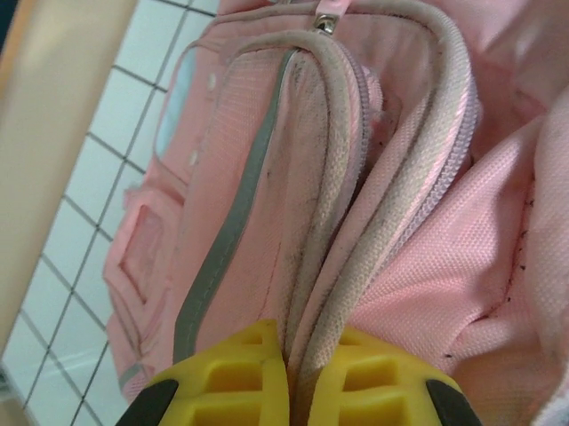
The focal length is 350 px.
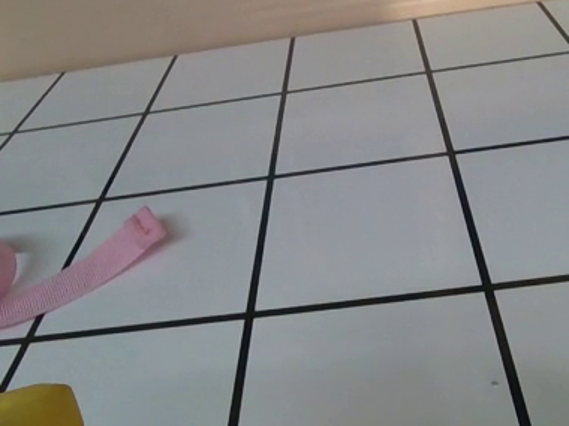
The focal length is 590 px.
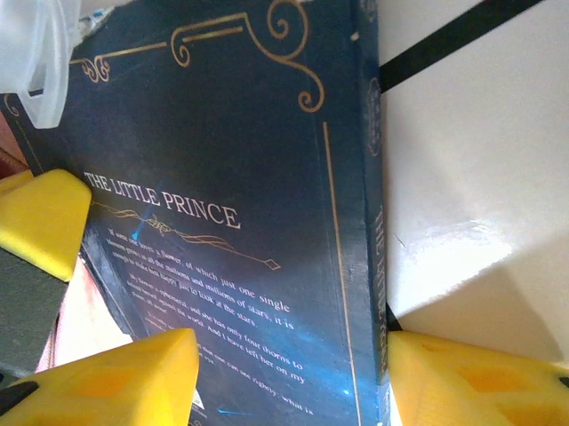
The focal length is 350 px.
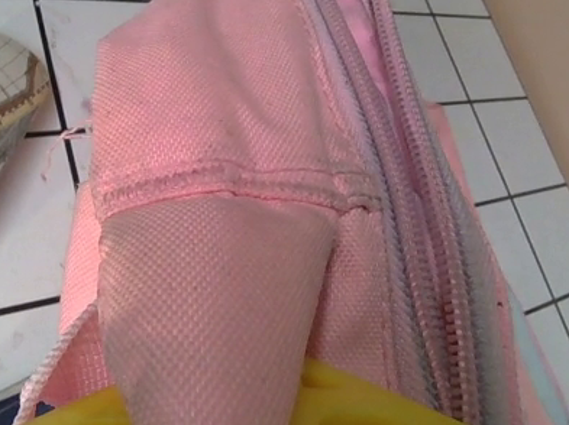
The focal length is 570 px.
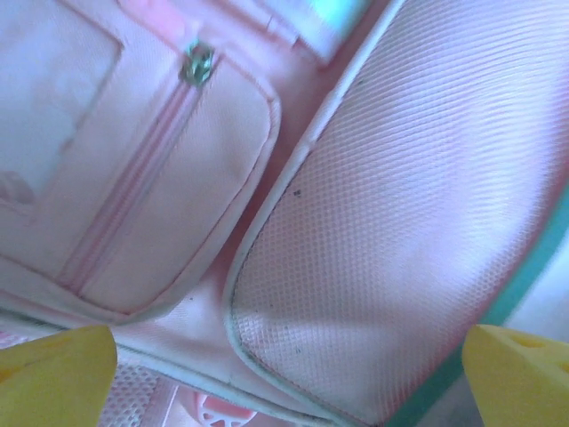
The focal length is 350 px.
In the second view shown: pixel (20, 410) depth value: 0.086 meters.
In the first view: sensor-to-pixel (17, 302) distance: 0.546 meters.
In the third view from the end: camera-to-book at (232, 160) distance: 0.078 meters.
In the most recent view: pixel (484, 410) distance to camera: 0.087 meters.
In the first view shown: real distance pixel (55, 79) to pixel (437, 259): 0.514 meters.
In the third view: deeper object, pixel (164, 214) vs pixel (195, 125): Pixel (164, 214).
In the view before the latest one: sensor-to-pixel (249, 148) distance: 0.090 meters.
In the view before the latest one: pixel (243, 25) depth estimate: 0.108 meters.
